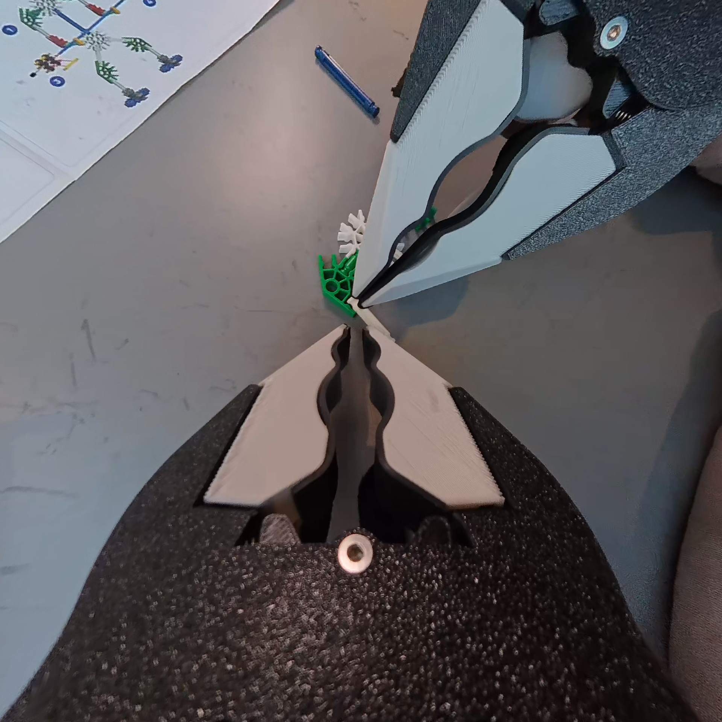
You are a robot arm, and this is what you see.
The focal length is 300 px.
closer to viewer the blue rod near (x=346, y=81) vs the grey bench near (x=195, y=234): the grey bench
the blue rod near (x=346, y=81) to the point at (x=431, y=138) straight line: 0.140 m
3D distance between the grey bench near (x=195, y=234) and the point at (x=417, y=80): 0.126 m
depth of the point at (x=584, y=278): 0.201 m
the point at (x=373, y=555) camera depth: 0.052 m
